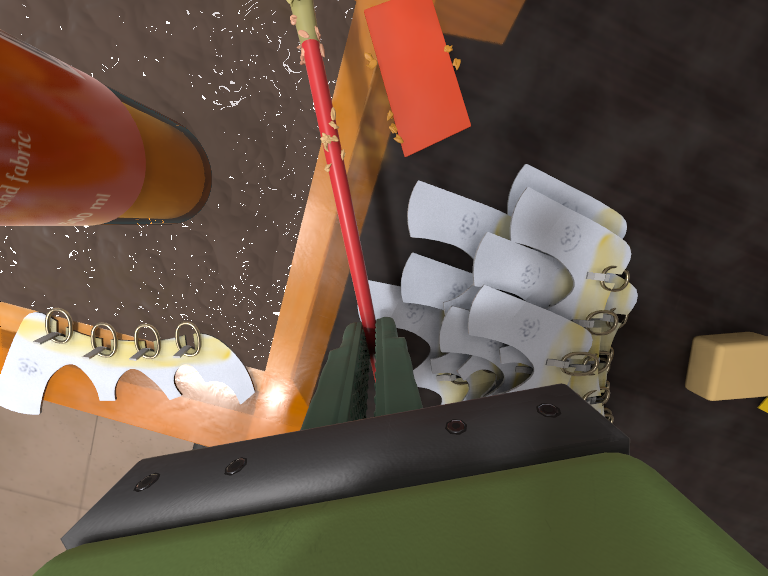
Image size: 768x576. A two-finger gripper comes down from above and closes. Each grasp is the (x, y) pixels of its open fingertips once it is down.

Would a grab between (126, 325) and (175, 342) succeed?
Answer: No

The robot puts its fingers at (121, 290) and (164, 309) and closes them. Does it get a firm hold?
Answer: No

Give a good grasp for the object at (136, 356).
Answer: [[129, 347], [165, 346]]

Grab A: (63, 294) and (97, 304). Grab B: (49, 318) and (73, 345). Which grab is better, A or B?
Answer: B

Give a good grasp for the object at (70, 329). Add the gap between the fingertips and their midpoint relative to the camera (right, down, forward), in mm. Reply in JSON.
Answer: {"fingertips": [[27, 326], [87, 341]], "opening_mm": 44, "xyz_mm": [-255, 36, 220]}

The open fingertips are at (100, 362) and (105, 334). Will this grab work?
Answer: Yes

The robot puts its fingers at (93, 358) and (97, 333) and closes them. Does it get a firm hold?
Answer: Yes

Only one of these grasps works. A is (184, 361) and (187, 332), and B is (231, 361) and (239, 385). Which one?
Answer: A

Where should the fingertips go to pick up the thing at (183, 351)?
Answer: [[167, 356], [203, 331]]

